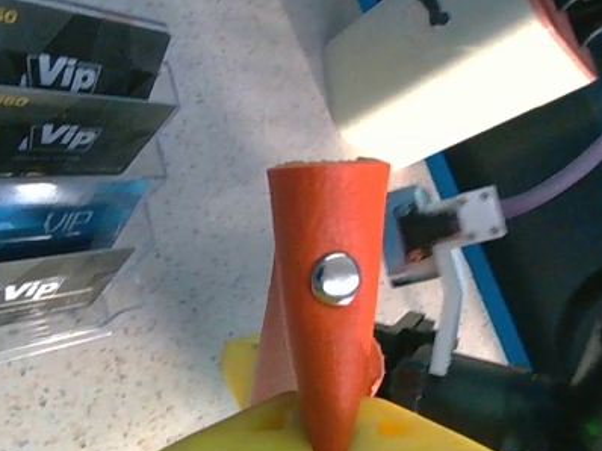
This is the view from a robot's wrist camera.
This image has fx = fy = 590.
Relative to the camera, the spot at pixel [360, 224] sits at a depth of 72 mm.
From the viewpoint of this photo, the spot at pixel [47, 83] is 227 mm away.
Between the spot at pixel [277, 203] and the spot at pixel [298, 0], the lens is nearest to the spot at pixel [277, 203].
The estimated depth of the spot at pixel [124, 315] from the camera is 317 mm.
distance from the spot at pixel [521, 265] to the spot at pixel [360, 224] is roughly 673 mm
